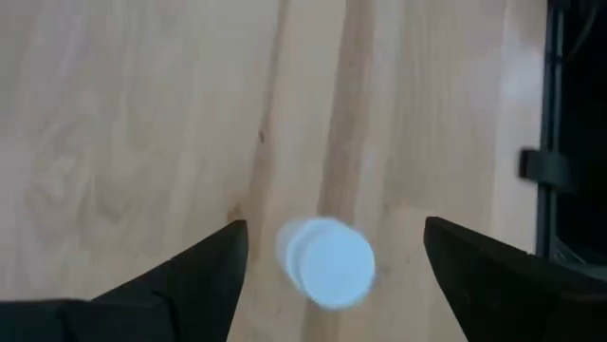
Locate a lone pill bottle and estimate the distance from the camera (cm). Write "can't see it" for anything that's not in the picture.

(x=325, y=263), 14.4 cm

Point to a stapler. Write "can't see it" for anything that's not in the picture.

can't see it

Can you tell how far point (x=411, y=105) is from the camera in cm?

24.9 cm.

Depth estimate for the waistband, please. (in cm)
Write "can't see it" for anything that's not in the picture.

can't see it

